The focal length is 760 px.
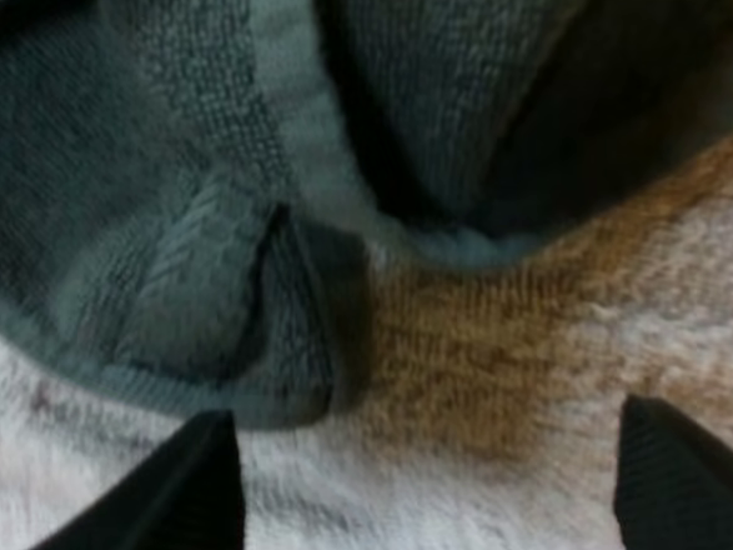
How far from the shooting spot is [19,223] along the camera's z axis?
16.0cm

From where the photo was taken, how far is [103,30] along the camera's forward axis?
150mm

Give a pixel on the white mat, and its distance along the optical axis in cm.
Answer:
(502, 340), 16.5 cm

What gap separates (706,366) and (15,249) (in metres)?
0.144

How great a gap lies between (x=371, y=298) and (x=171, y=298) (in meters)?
0.046

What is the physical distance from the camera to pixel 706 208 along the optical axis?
15.4cm

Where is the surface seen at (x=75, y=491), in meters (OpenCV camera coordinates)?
(-0.068, 0.051, 0.181)

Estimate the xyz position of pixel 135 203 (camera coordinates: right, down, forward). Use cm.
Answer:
(-4.6, -1.4, 15.4)

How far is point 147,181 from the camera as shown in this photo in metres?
0.153

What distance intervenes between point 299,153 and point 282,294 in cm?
3.1

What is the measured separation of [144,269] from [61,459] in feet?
0.199

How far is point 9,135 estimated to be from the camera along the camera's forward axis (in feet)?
0.519

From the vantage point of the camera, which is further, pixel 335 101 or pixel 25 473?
pixel 25 473

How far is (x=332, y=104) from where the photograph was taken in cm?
12.5

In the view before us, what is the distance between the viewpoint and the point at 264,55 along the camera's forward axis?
129 mm

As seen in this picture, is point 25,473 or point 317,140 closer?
point 317,140

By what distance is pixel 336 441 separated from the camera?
177mm

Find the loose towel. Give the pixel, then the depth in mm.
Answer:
(204, 190), 149 mm
